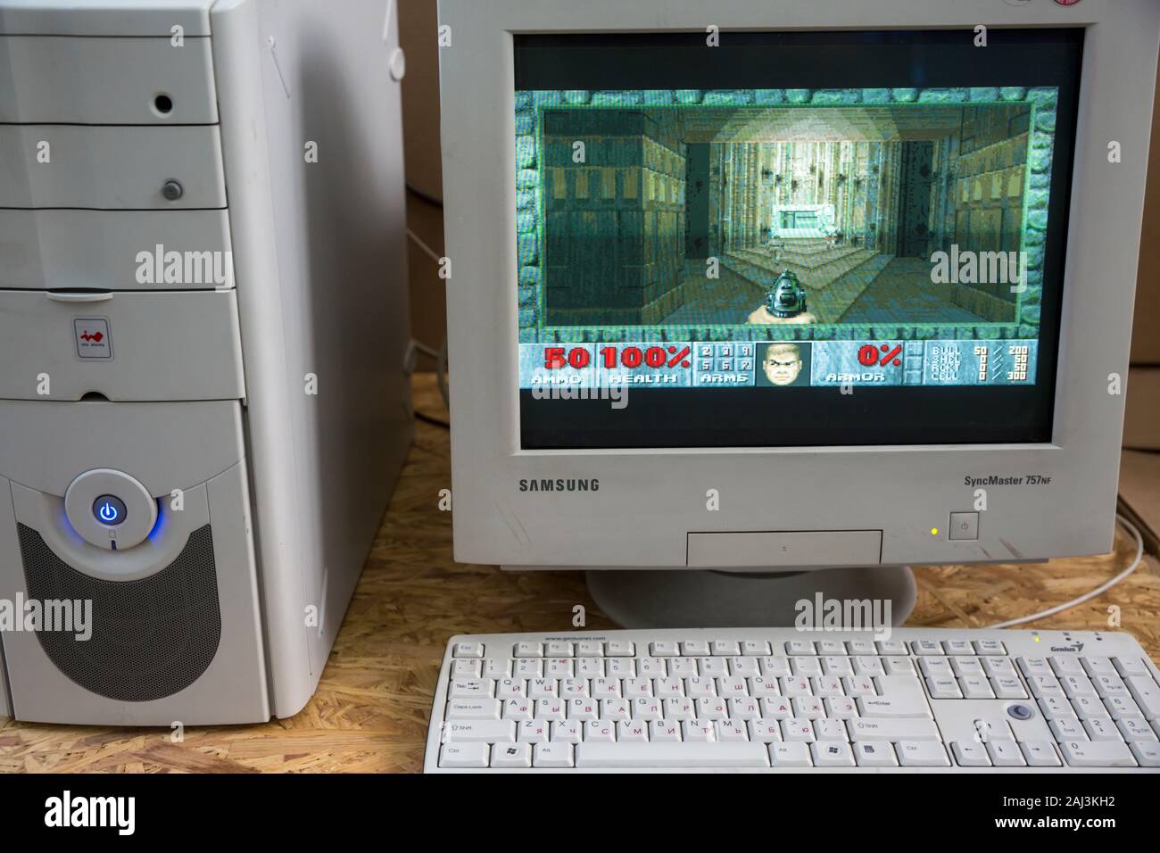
Width across the speaker grille at (132, 622), please.
Answer:
I'd estimate 11.4 centimetres.
Give an estimate of the overall length of the monitor stand at (749, 597).
Answer:
I make the monitor stand at (749, 597) about 21.6 centimetres.
Not the length, the width: how wide is the white cable at (1094, 591)?
Answer:
About 0.4 centimetres.
